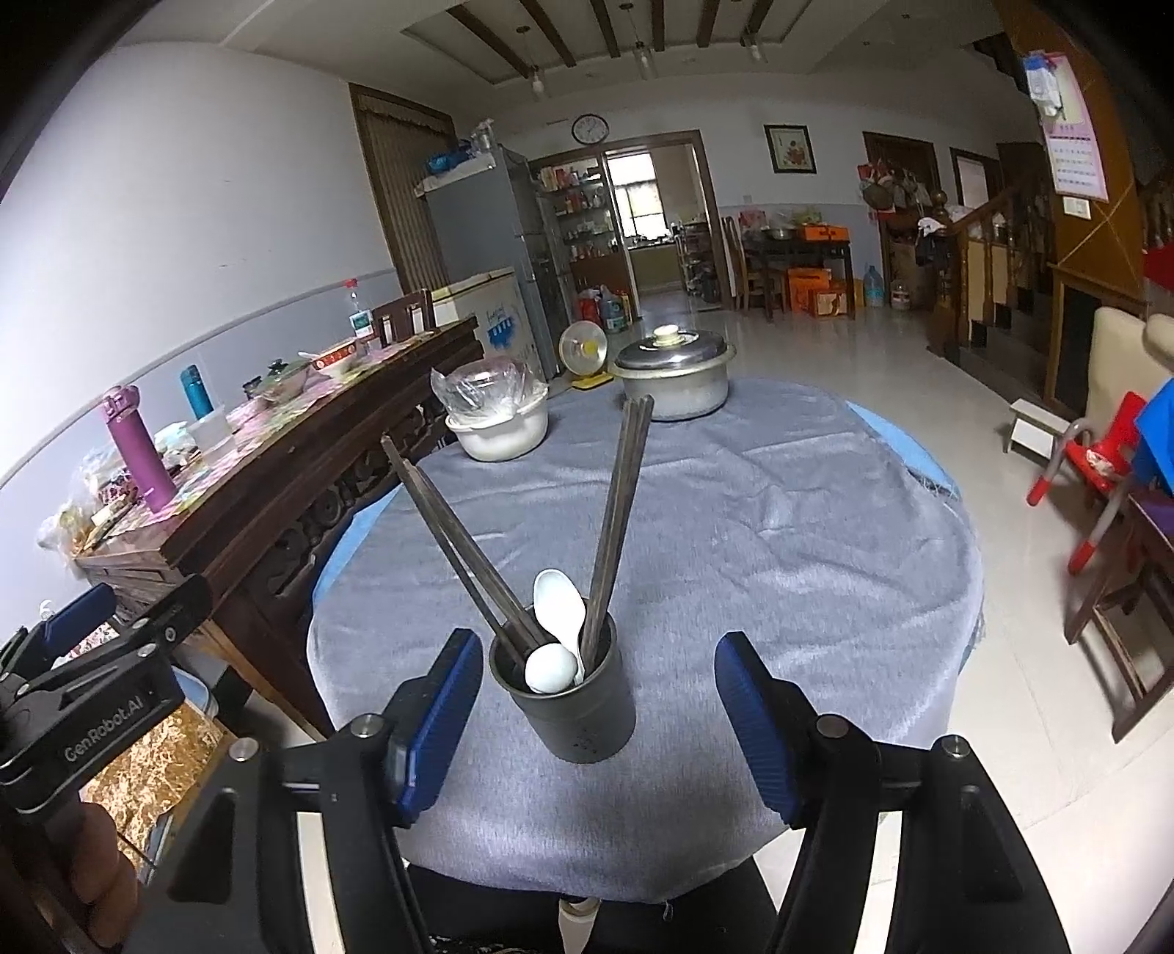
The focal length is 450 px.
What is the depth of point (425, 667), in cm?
39.9
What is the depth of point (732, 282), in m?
4.20
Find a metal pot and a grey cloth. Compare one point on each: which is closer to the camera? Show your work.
Metal pot: pixel (679, 365), depth ≈ 65.9 cm
Grey cloth: pixel (776, 521), depth ≈ 46.1 cm
Compare the depths: 46.1 < 65.9
Answer: grey cloth
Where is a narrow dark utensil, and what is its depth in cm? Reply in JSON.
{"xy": [637, 412], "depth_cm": 22.5}
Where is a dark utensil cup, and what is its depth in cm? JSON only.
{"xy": [585, 723], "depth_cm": 25.6}
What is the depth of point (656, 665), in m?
0.35
